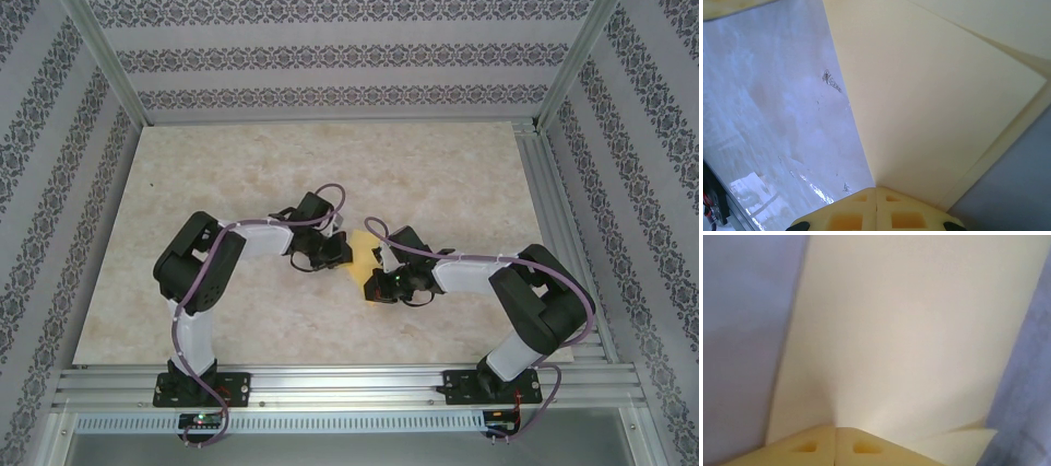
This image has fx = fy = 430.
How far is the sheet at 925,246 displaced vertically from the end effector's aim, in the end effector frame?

Up by 4.0 cm.

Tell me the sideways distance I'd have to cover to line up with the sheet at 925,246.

Right by 2.0 cm.

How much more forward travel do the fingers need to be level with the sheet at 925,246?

1.9 cm.

